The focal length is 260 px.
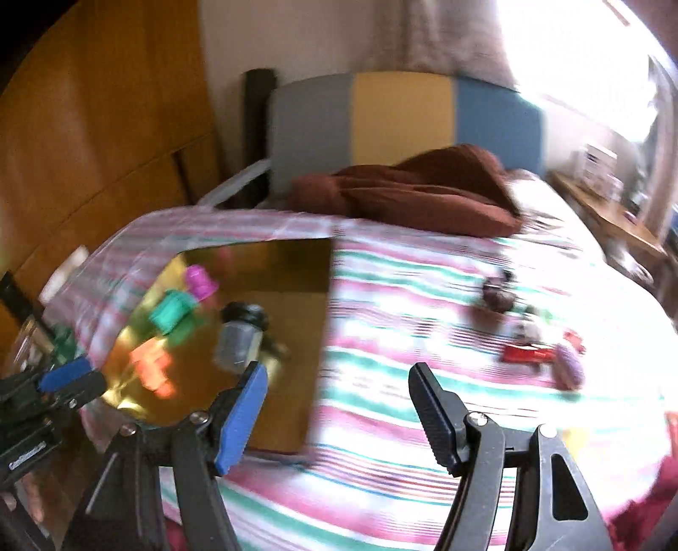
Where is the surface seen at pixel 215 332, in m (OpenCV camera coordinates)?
(-0.162, 0.048, 0.316)

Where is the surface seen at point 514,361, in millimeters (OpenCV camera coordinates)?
(212, 78, 252)

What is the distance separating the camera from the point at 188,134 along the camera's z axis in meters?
1.010

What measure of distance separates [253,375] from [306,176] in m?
0.497

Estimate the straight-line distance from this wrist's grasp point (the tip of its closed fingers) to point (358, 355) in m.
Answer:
0.152

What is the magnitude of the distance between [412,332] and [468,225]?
25.1cm

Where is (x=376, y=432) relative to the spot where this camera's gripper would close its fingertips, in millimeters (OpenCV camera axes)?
(35, 88, 85)

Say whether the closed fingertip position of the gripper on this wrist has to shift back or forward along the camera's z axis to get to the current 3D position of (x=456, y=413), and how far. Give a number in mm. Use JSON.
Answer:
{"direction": "back", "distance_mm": 54}

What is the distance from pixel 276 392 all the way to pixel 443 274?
0.283 meters

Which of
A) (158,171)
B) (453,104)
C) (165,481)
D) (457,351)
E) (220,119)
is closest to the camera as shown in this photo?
(165,481)

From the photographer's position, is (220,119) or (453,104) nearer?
(453,104)

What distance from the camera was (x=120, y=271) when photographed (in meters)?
0.476

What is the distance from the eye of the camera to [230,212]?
590 mm

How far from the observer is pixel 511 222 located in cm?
37.2

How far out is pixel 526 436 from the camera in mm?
62

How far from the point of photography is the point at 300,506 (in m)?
0.165

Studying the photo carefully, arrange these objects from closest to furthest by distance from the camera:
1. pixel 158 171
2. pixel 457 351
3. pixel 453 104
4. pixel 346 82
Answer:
pixel 457 351
pixel 453 104
pixel 346 82
pixel 158 171

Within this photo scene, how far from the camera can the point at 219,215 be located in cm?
58.8

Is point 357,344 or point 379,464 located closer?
point 379,464

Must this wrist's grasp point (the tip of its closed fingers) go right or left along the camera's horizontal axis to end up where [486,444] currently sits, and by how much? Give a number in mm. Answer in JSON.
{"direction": "right", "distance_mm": 43}

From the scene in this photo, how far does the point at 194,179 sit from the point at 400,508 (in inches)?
59.26

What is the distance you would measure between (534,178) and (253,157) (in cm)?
120.5

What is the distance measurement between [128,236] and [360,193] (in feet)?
2.440

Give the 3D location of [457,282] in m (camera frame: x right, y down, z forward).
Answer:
(0.176, -0.021, 0.353)

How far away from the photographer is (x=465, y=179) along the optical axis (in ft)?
1.582

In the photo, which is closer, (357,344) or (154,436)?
(154,436)

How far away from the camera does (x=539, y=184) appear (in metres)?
0.607
